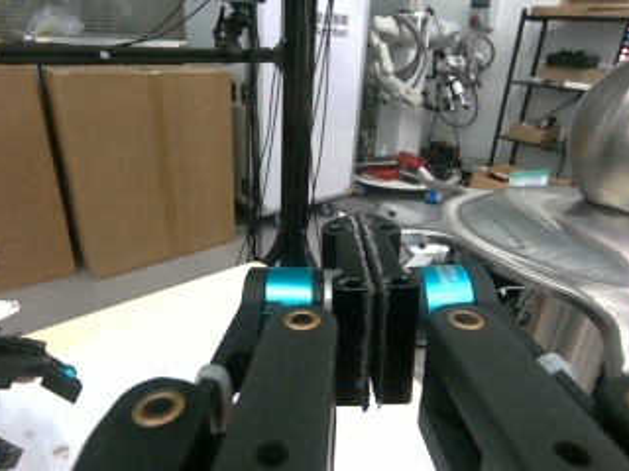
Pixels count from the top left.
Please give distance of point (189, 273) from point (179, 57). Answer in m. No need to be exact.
Approximately 1.1 m.
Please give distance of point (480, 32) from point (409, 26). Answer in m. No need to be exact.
Approximately 0.7 m.
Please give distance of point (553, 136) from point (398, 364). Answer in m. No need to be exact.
Approximately 3.4 m.
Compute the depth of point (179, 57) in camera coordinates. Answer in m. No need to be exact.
Approximately 1.2 m.
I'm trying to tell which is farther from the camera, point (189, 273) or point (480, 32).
Point (480, 32).
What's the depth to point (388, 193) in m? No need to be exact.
Approximately 3.1 m.
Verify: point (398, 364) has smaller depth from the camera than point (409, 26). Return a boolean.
True
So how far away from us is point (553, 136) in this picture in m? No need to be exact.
Approximately 2.9 m.
